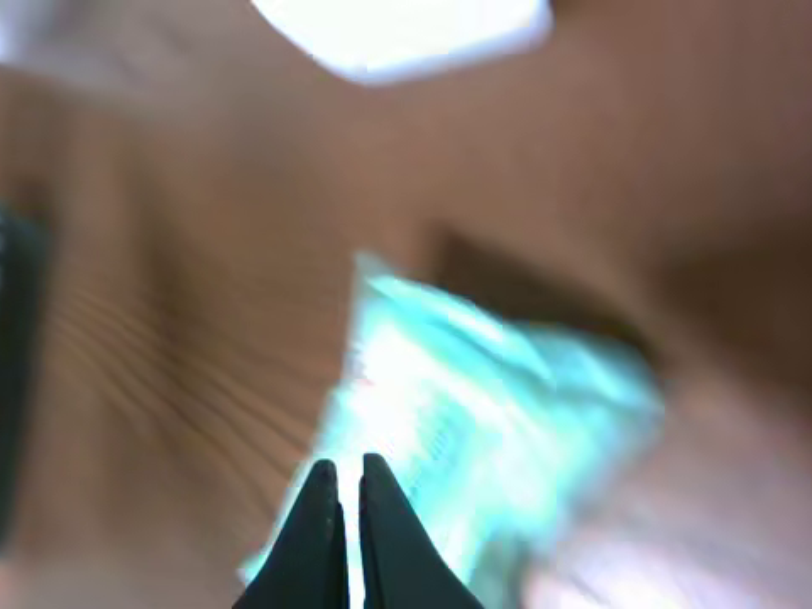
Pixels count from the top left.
**Question:** does the gripper's pointing line pass within 2 centimeters of the blue foil Oreo biscuit packet at (503, 408)
Reply YES or NO.
**Answer:** NO

**Question:** how far in front of the tool tip is the blue foil Oreo biscuit packet at (503, 408), along the approach
Give it in centimetres. Number only.
**Answer:** 5.6

